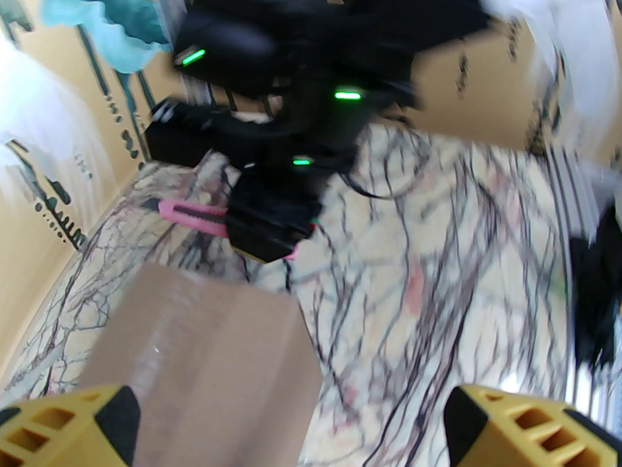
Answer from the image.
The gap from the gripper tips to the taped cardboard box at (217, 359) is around 11.6 cm.
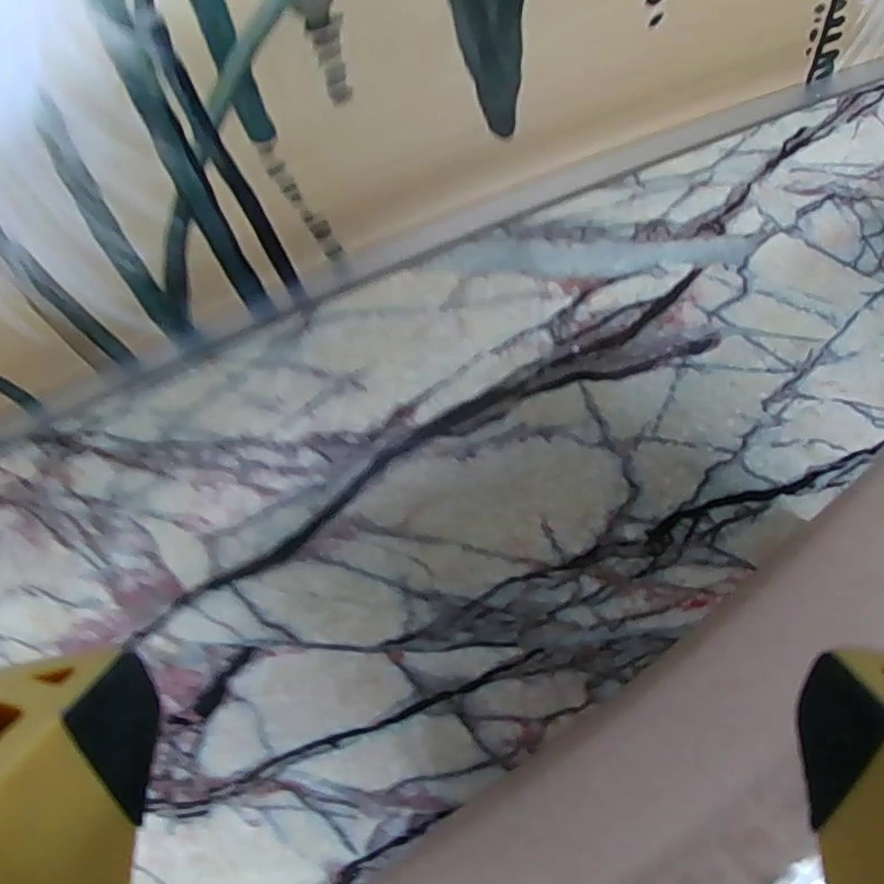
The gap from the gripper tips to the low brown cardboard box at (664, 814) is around 10.3 cm.
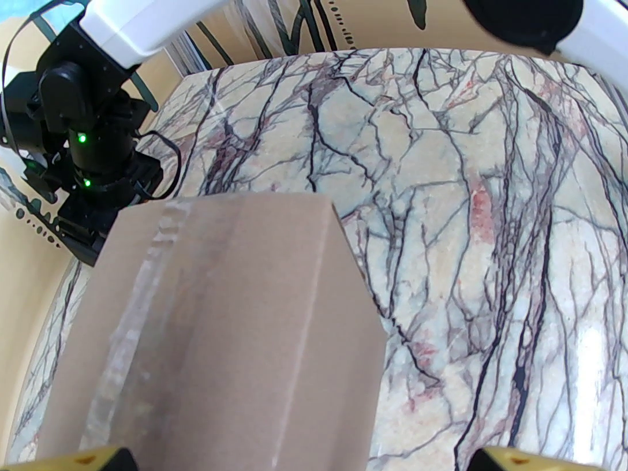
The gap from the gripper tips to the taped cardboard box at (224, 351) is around 5.3 cm.
